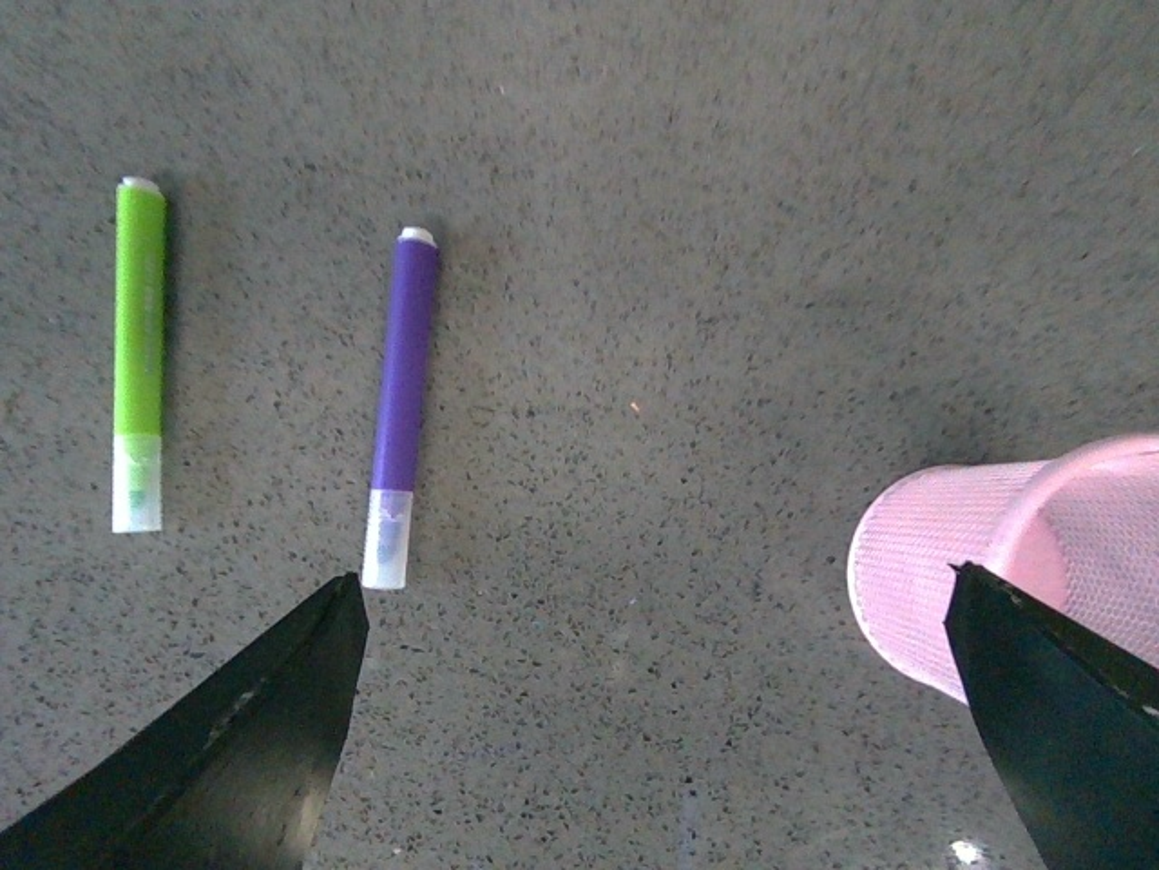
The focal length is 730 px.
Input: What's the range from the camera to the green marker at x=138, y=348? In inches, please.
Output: 10.3 in
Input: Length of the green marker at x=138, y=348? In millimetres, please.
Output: 130 mm
